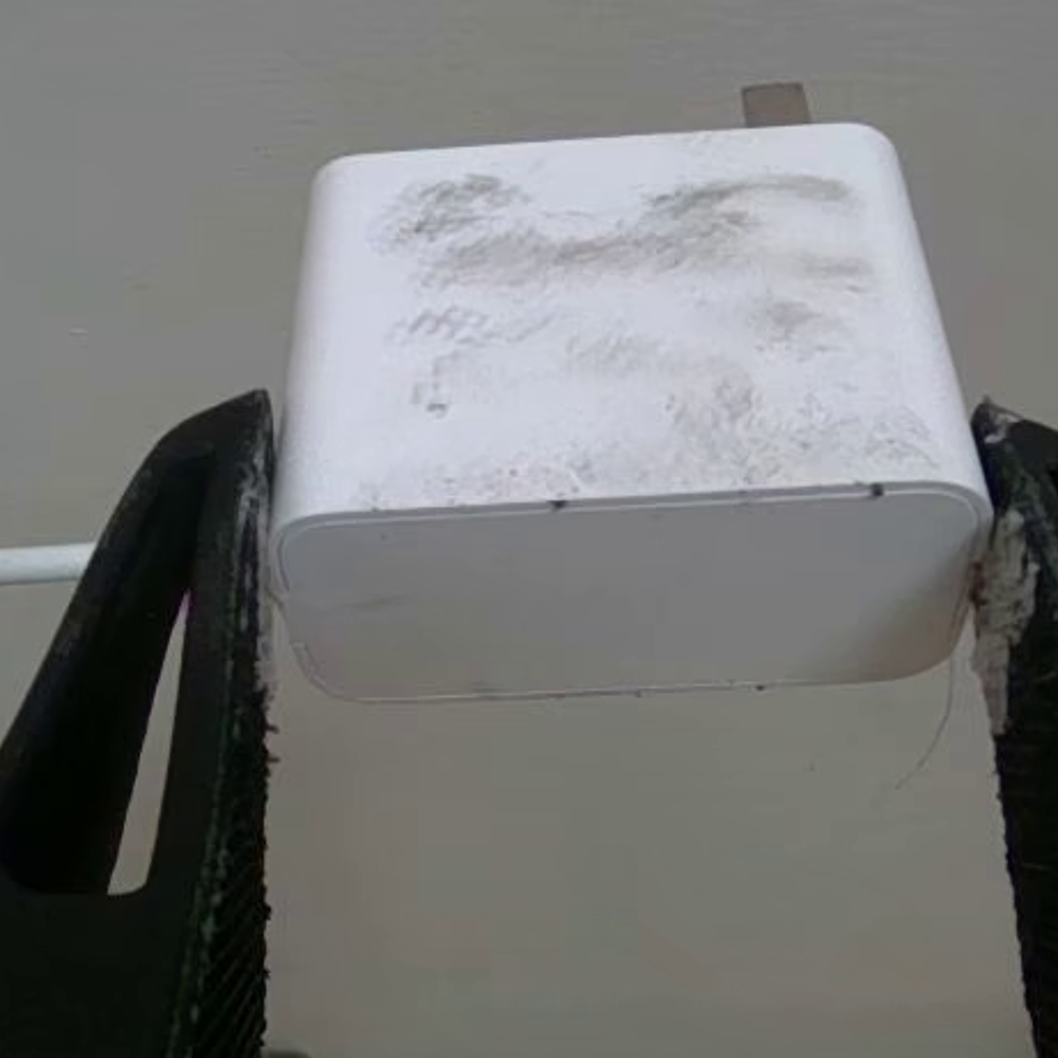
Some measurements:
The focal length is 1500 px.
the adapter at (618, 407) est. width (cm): 5.5
